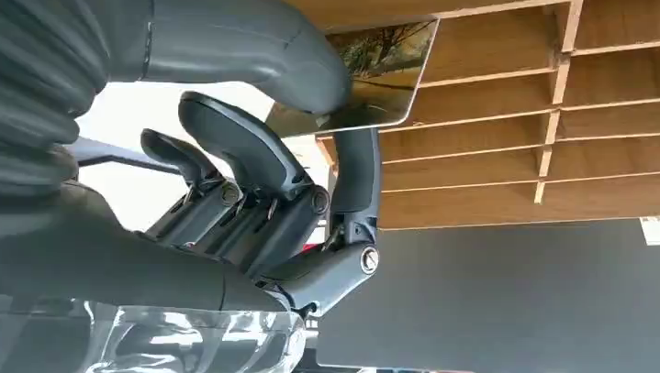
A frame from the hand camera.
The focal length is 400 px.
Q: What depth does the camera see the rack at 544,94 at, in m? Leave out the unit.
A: 0.148
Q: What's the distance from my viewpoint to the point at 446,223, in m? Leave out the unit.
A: 0.217
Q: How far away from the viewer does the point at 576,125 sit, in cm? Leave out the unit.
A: 15.7
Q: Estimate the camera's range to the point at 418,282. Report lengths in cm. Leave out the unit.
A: 31.4
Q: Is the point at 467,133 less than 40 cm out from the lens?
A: Yes
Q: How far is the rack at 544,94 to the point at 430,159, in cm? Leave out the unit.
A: 6.5
